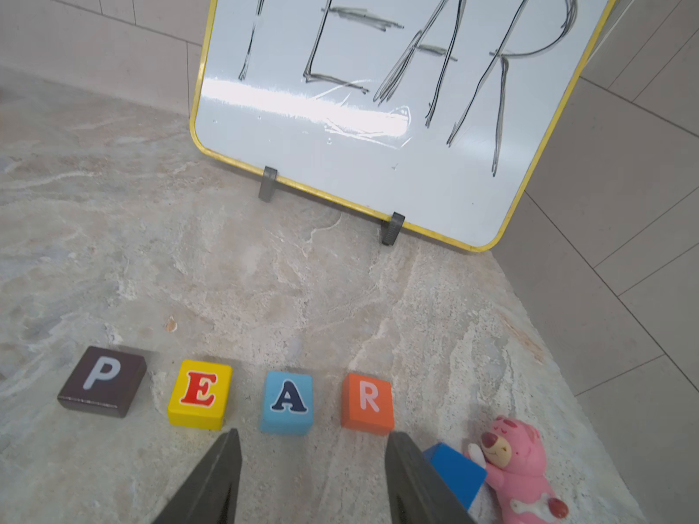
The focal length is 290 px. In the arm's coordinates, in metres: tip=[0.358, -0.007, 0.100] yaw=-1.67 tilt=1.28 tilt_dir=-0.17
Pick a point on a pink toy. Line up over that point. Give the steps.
Pink toy: pixel (512, 444)
Where the gripper would land: (272, 509)
Error right in the image ≈ 0.141 m
Error up in the image ≈ 0.032 m
Image right, in the arm's axes = (cos(yaw), sin(yaw)) = (cos(-1.67), sin(-1.67)) = (-0.099, -0.995)
Image up, in the arm's axes = (-sin(yaw), cos(yaw)) = (0.995, -0.099)
Move = error right × image right + error up × image up = 0.141 × (-0.099, -0.995) + 0.032 × (0.995, -0.099) = (0.018, -0.143) m
Goal = tip + move = (0.358, -0.007) + (0.018, -0.143) = (0.376, -0.150) m
Length of the move = √(0.018² + (-0.143)²) = 0.144 m
Lined up to begin with (within 0.02 m)? 0.144 ≥ 0.02, so no
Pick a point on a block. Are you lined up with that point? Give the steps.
Block: pixel (98, 390)
Where the gripper would land: (272, 509)
Error right in the image ≈ -0.100 m
Error up in the image ≈ 0.040 m
Image right, in the arm's axes = (cos(yaw), sin(yaw)) = (cos(-1.67), sin(-1.67)) = (-0.099, -0.995)
Image up, in the arm's axes = (-sin(yaw), cos(yaw)) = (0.995, -0.099)
Move = error right × image right + error up × image up = -0.100 × (-0.099, -0.995) + 0.040 × (0.995, -0.099) = (0.050, 0.096) m
Goal = tip + move = (0.358, -0.007) + (0.050, 0.096) = (0.408, 0.089) m
Length of the move = √(0.050² + 0.096²) = 0.108 m
Lined up (within 0.02 m)? 0.108 ≥ 0.02, so no
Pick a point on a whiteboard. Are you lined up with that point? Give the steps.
Whiteboard: pixel (396, 102)
Where the gripper would land: (272, 509)
Error right in the image ≈ 0.074 m
Error up in the image ≈ 0.293 m
Image right, in the arm's axes = (cos(yaw), sin(yaw)) = (cos(-1.67), sin(-1.67)) = (-0.099, -0.995)
Image up, in the arm's axes = (-sin(yaw), cos(yaw)) = (0.995, -0.099)
Move = error right × image right + error up × image up = 0.074 × (-0.099, -0.995) + 0.293 × (0.995, -0.099) = (0.284, -0.103) m
Goal = tip + move = (0.358, -0.007) + (0.284, -0.103) = (0.642, -0.110) m
Length of the move = √(0.284² + (-0.103)²) = 0.302 m
Lined up (within 0.02 m)? 0.302 ≥ 0.02, so no
